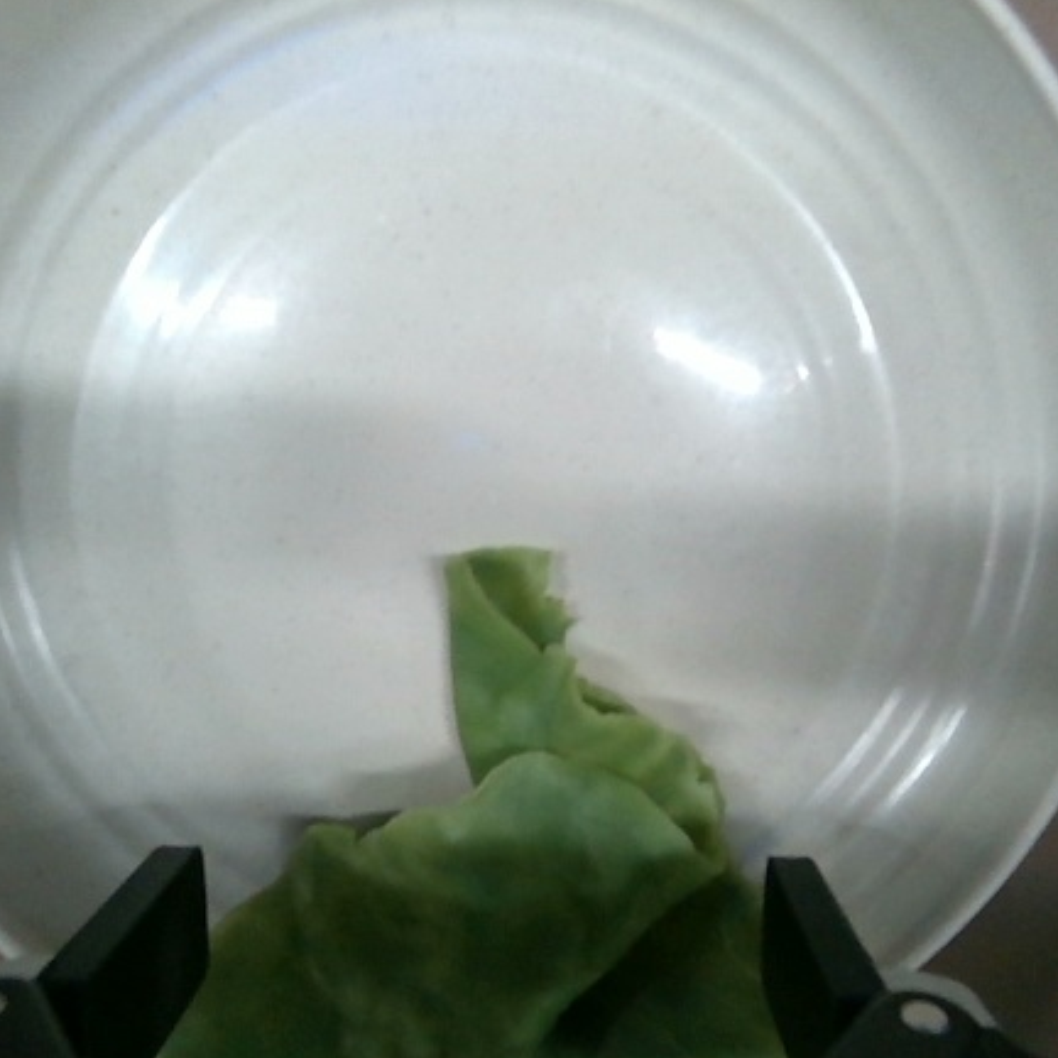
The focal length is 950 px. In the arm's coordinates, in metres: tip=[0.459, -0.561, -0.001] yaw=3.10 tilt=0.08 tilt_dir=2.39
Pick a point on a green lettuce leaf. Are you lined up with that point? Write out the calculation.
Green lettuce leaf: at (488, 946)
Where the gripper would land: (486, 900)
Error right in the picture ≈ 0.001 m
Error up in the picture ≈ 0.004 m
Picture right, in the arm's axes = (cos(yaw), sin(yaw)) = (cos(3.10), sin(3.10)) = (-0.999, 0.042)
Picture up, in the arm's axes = (-sin(yaw), cos(yaw)) = (-0.042, -0.999)
Move = error right × picture right + error up × picture up = 0.001 × (-0.999, 0.042) + 0.004 × (-0.042, -0.999) = (-0.001, -0.004) m
Goal = tip + move = (0.459, -0.561) + (-0.001, -0.004) = (0.458, -0.565) m
Distance to move = √((-0.001)² + (-0.004)²) = 0.004 m
Lined up (within 0.02 m)? 0.004 < 0.02, so yes
